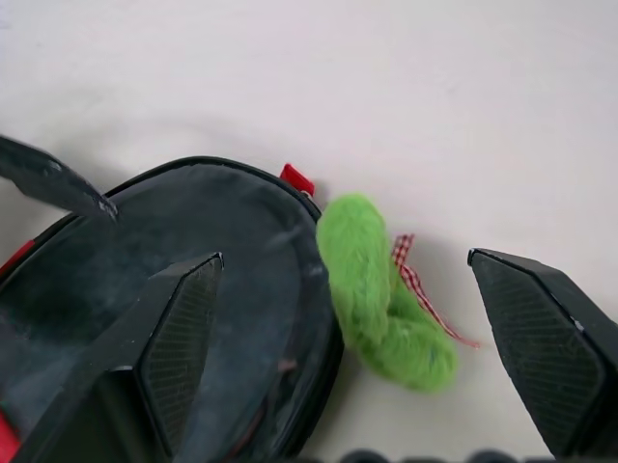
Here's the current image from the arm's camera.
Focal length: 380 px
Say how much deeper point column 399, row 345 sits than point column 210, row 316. Approximately 41 millimetres
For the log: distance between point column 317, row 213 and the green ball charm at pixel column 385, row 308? Approximately 64 millimetres
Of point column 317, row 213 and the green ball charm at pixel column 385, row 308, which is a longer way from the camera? Point column 317, row 213
